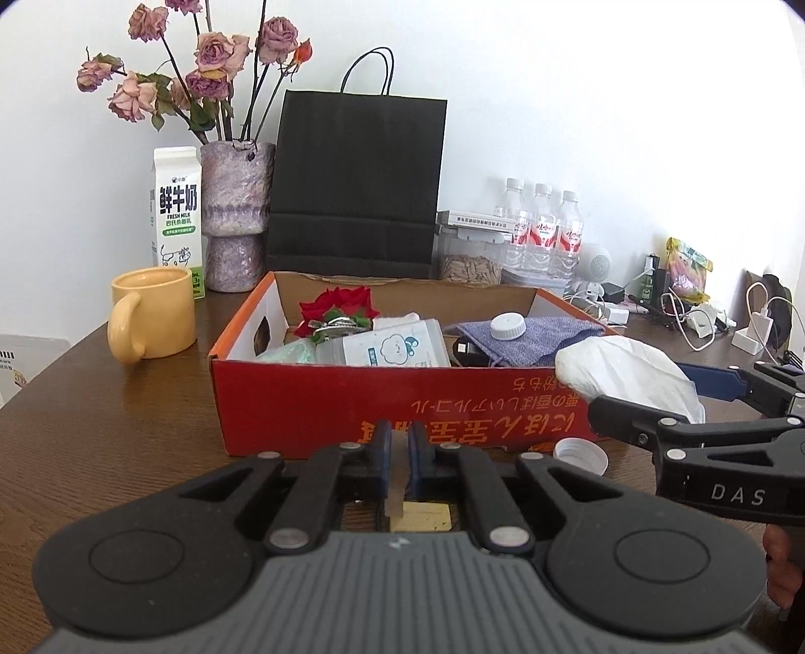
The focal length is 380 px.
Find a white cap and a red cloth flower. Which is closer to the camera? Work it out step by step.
White cap: at (509, 325), depth ≈ 29.9 cm
Red cloth flower: at (350, 303), depth ≈ 25.6 cm
Compare the depths: 25.6 < 29.9
Closer to the camera: red cloth flower
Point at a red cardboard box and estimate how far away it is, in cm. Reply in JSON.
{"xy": [289, 409], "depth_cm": 20.8}
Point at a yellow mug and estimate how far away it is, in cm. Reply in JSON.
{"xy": [152, 321], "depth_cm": 31.0}
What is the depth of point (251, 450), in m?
0.218
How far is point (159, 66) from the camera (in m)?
0.467
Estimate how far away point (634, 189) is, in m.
0.689
